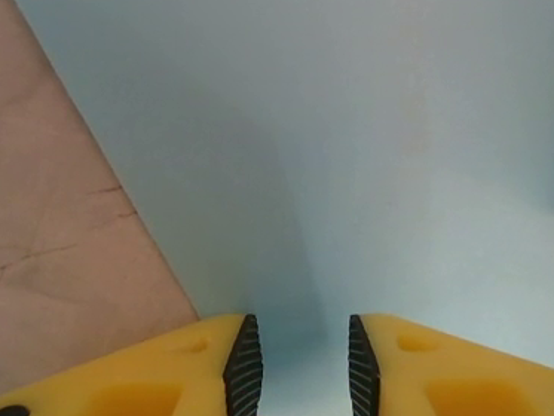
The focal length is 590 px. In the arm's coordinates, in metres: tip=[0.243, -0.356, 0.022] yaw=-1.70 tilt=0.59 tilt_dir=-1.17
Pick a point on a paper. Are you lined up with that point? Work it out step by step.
Paper: pixel (336, 2)
Spot straight below the gripper: (289, 332)
Gap right in the picture ~ 0.008 m
Gap up in the picture ~ 0.053 m
Picture right, in the arm's axes = (cos(yaw), sin(yaw)) = (cos(-1.70), sin(-1.70)) = (-0.129, -0.992)
Picture up, in the arm's axes = (-sin(yaw), cos(yaw)) = (0.992, -0.129)
Move = gap right * picture right + gap up * picture up = 0.008 * (-0.129, -0.992) + 0.053 * (0.992, -0.129) = (0.052, -0.015) m
New position = tip + move = (0.243, -0.356) + (0.052, -0.015) = (0.295, -0.371) m
Distance to move = sqrt(0.052**2 + (-0.015)**2) = 0.054 m
Lined up (within 0.02 m)? 0.054 >= 0.02, so no
